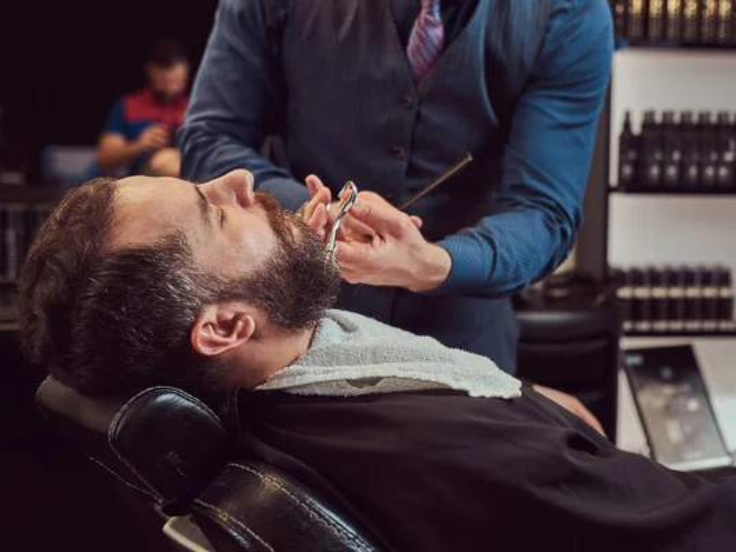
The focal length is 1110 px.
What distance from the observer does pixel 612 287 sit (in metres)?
4.02

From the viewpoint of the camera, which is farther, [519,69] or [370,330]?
[519,69]

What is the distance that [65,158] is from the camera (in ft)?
24.1

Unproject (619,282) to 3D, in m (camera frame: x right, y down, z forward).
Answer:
(1.03, 0.03, 4.51)

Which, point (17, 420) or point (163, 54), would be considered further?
point (163, 54)

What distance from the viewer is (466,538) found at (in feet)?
4.03

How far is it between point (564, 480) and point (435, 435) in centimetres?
15

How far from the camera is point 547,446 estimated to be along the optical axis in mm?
1256

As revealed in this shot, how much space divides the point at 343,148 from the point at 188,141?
29 cm

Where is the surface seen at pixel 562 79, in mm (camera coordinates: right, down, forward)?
(352, -356, 2002)

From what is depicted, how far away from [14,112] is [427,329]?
6.73 metres

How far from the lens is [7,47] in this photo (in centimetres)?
803

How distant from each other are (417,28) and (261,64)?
0.30 meters

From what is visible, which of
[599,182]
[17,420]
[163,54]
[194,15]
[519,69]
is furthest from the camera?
[194,15]

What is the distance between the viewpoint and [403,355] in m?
1.41

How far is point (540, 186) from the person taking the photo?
195 cm

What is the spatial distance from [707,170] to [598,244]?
1.75 ft

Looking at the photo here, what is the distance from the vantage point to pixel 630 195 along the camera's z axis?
185 inches

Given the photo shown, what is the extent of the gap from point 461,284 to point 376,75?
413 millimetres

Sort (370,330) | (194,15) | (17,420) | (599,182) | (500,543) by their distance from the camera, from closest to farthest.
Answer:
(500,543) → (370,330) → (17,420) → (599,182) → (194,15)

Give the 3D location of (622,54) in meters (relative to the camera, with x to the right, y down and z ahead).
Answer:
(1.07, -0.94, 4.67)

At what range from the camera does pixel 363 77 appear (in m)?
1.95
